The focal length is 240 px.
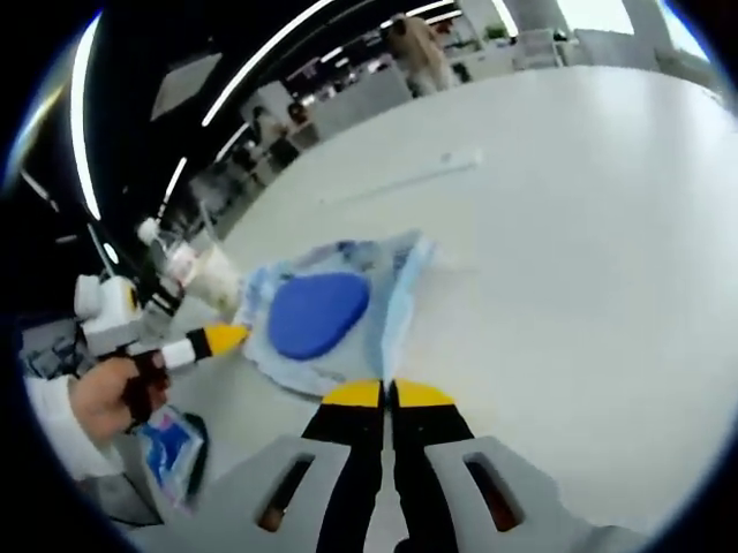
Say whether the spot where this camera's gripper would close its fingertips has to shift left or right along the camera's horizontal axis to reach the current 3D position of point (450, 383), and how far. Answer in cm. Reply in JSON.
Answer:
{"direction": "right", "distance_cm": 2.2}

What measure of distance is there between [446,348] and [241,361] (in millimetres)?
197

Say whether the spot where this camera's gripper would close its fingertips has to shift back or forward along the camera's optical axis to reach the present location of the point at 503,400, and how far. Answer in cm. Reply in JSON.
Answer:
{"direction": "back", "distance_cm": 3.8}

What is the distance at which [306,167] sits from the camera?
64.9 cm

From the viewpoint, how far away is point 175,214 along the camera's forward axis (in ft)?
11.077

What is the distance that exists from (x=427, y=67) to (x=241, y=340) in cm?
256.0

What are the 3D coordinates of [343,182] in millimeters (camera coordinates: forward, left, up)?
(370, 62, 140)

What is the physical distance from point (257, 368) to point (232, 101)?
5023mm

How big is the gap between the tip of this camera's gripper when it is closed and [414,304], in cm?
4.2

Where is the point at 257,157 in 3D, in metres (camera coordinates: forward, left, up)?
(3.599, 2.207, 2.006)

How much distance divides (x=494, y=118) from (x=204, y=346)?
459 mm

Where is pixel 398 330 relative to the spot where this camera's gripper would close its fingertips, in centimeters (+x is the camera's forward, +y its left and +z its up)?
(0.7, 0.2, 2.2)

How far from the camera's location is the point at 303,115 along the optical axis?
2.046 meters

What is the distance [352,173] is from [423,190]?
0.619 feet

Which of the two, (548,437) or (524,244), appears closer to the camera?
(548,437)

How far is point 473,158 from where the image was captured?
23.2cm

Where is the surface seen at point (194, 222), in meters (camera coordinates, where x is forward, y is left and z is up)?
(3.706, 3.702, 0.931)

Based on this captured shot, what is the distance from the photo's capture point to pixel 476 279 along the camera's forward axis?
140 mm

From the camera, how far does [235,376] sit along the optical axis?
191 mm

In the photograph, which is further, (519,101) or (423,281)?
(519,101)

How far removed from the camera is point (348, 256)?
0.204 m

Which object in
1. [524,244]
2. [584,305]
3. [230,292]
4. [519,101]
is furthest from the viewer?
[519,101]

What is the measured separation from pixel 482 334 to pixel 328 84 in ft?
12.024

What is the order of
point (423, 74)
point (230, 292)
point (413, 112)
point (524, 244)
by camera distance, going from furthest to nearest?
1. point (423, 74)
2. point (413, 112)
3. point (230, 292)
4. point (524, 244)

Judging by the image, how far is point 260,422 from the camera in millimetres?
142

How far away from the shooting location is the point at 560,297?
0.103 metres

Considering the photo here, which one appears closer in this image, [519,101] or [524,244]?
[524,244]
